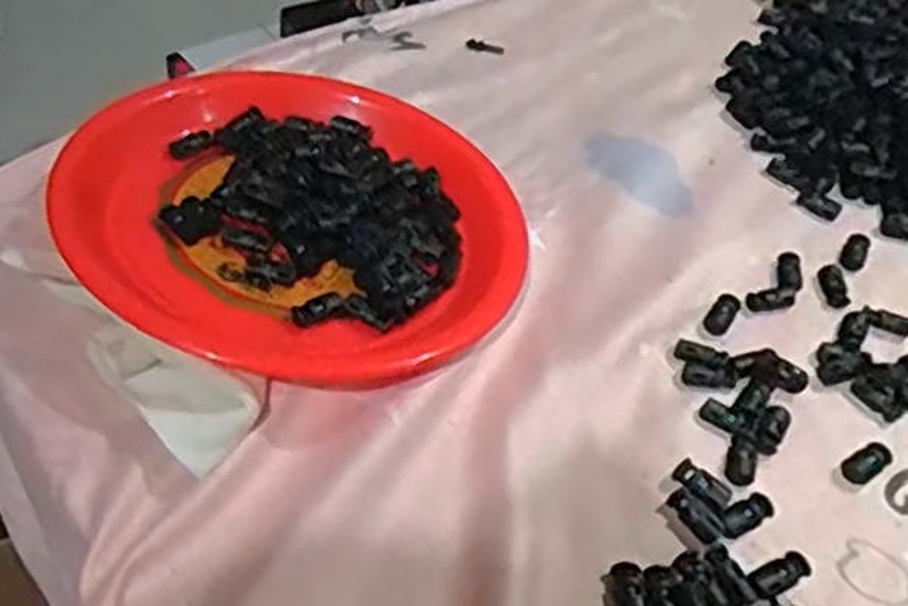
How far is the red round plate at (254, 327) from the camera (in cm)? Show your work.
Endpoints: (53, 163), (525, 282)
True size ≈ 28.2 cm
Apparent size = √((525 − 53)² + (282 − 163)²) = 487 px
Focal length ≈ 910 px
Depth = focal length × true size ÷ apparent size = 910 × 28.2 ÷ 487 = 52.7 cm
